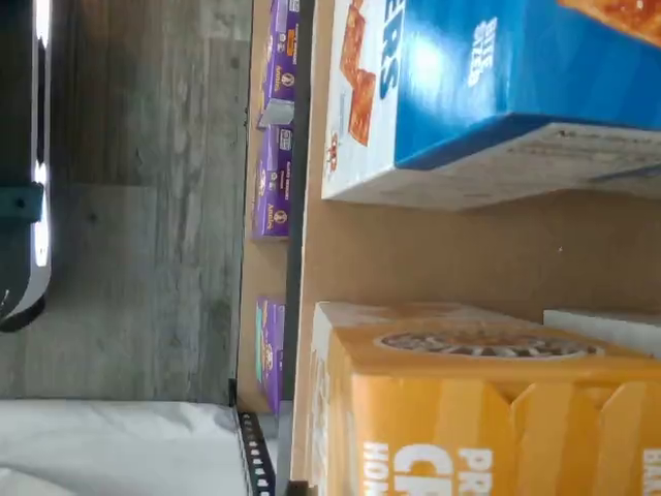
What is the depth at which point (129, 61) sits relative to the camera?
100.4 centimetres

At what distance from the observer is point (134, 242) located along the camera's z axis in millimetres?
1006

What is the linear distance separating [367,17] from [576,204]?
0.18 m

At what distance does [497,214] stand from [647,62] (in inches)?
9.02

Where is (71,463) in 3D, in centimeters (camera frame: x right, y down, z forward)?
(-40.4, 30.8, 94.8)

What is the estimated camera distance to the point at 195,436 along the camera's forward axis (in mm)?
951

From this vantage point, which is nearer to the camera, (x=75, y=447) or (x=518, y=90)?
(x=518, y=90)

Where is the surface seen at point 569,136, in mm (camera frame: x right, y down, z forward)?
(50, -27, 136)

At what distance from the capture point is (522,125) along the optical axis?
128mm

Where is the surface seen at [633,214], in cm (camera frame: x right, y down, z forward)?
(17.0, -2.6, 36.2)

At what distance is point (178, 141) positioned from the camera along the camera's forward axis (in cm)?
102.0

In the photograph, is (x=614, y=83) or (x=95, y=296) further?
(x=95, y=296)

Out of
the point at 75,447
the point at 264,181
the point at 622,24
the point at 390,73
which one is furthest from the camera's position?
the point at 75,447

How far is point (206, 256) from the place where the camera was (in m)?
1.03

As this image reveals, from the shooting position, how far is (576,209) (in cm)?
35.5

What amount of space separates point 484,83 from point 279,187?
0.66m

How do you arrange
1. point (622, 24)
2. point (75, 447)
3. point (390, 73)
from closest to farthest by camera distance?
1. point (622, 24)
2. point (390, 73)
3. point (75, 447)

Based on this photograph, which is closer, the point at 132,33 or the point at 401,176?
the point at 401,176

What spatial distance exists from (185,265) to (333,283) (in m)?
0.74

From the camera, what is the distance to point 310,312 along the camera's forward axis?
0.33m

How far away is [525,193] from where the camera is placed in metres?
0.24

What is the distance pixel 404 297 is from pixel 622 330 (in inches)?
4.22

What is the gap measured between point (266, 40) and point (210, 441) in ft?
1.94
